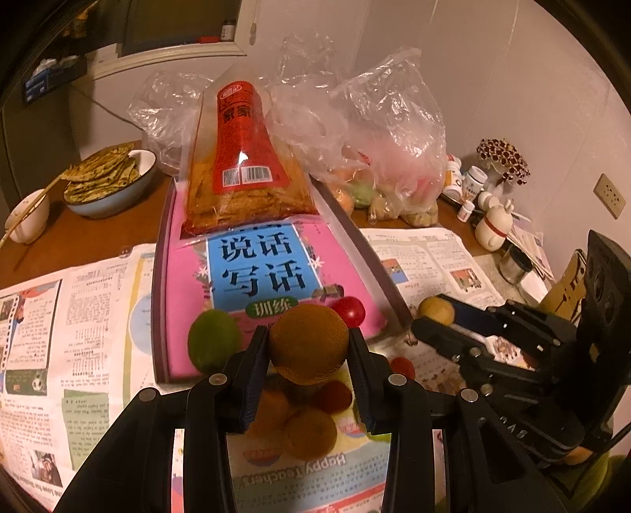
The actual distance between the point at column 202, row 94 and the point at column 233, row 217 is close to 22.5 cm.
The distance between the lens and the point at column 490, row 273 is 36.8 cm.
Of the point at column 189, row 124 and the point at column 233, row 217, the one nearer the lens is the point at column 233, row 217.
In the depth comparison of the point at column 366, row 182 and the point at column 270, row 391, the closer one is the point at column 270, row 391.
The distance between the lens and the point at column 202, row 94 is 27.9 cm.
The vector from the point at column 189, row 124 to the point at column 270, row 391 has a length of 41.0 cm.
